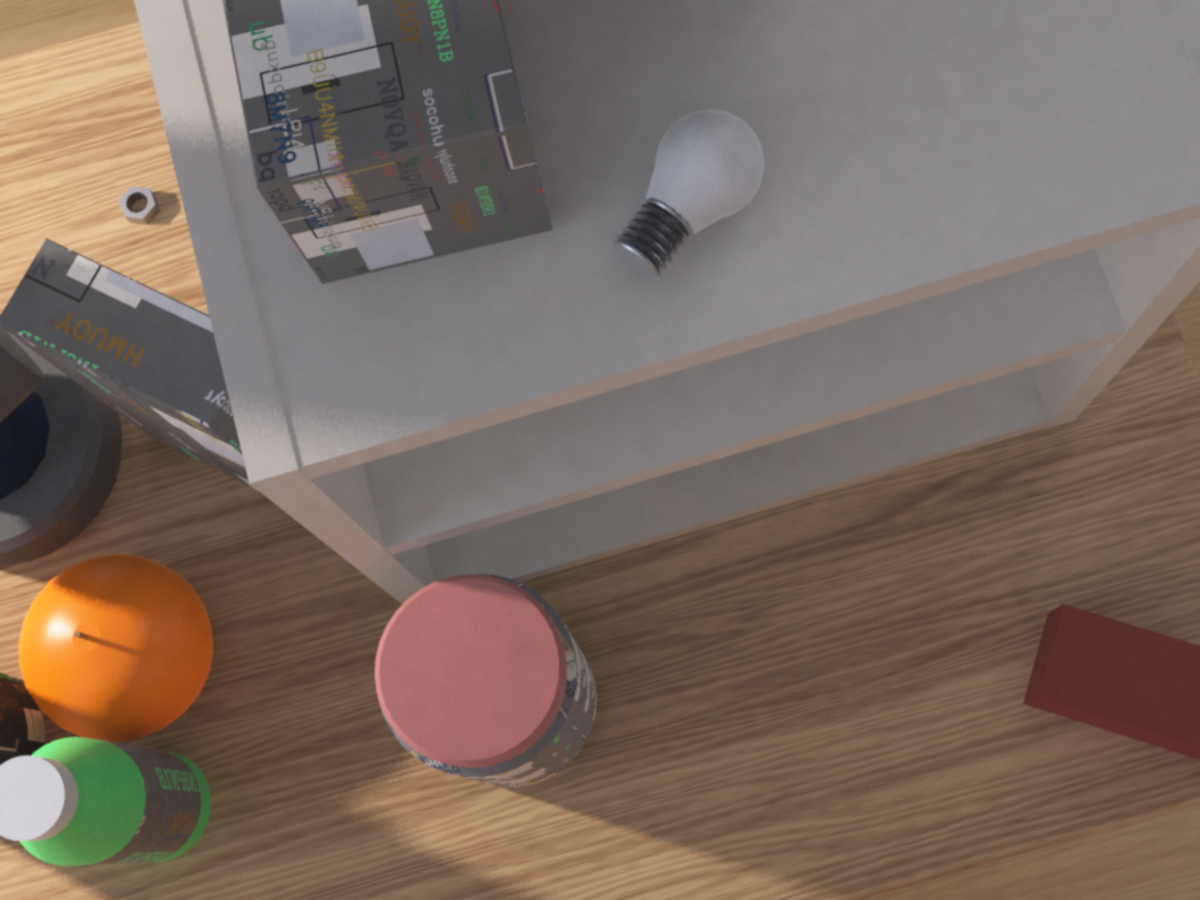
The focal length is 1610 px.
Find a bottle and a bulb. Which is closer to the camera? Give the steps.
Bottle: at (103, 803), depth ≈ 60.9 cm
Bulb: at (692, 187), depth ≈ 45.2 cm
Comparison: 45.2 < 60.9
Closer to the camera: bulb
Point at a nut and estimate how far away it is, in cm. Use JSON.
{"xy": [135, 196], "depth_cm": 79.1}
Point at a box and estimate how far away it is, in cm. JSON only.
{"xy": [130, 352], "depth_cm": 58.5}
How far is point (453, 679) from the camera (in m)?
0.585
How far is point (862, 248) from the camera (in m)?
0.473
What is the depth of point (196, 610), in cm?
69.9
